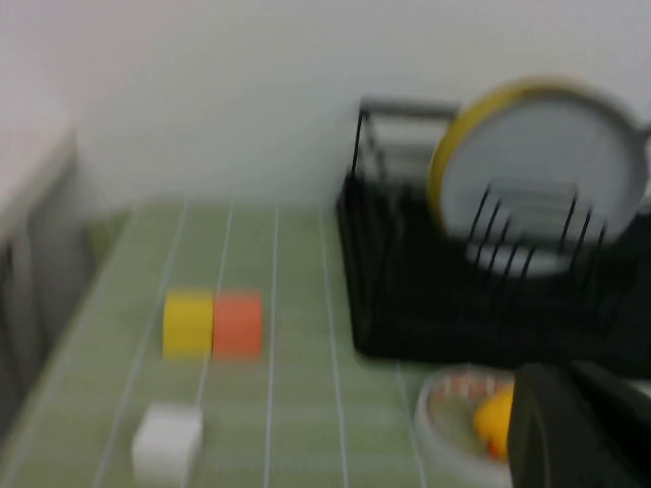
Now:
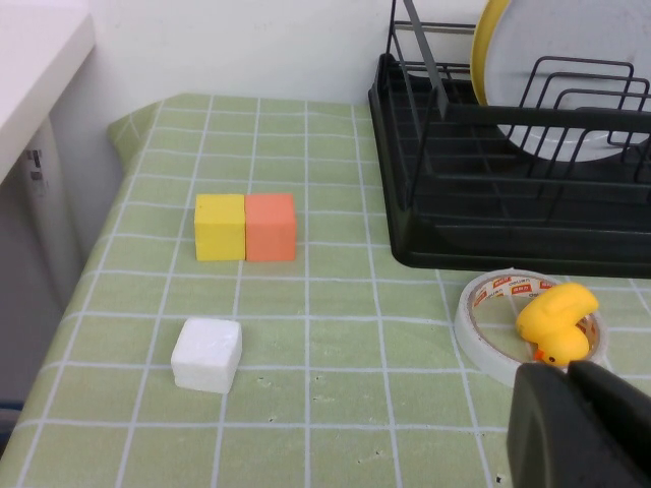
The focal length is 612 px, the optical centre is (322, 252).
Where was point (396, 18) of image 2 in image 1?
[360, 140]
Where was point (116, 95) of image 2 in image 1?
[91, 197]
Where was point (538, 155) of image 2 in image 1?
[491, 269]
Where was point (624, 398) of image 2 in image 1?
on the gripper
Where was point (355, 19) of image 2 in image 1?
[323, 139]
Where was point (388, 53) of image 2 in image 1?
[353, 174]
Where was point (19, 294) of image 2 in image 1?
out of view
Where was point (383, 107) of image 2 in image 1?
[347, 219]
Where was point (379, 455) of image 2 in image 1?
out of view
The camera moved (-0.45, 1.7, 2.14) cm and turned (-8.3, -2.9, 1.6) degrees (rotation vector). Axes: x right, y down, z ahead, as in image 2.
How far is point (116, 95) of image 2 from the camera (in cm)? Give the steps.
In image 1: (91, 197)
Lens distortion: small
Without the rotation = (91, 197) rotated by (8.3, 2.9, -1.6) degrees = (118, 114)
Shift in y = 114 − 95 = 19 px
Pixels from centre = 114 − 252 = -138 px
Depth = (focal length × move down − pixels from centre × move ahead) / shift = (612 × 1.7 − (-138) × 2.14) / 19 = (1040.4 − (-295.32)) / 19 = 1335.72 / 19 = 70.3 cm
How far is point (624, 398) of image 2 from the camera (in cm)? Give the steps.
In image 1: it moves with the camera, so can't triangulate
Depth ≈ 9.5 cm
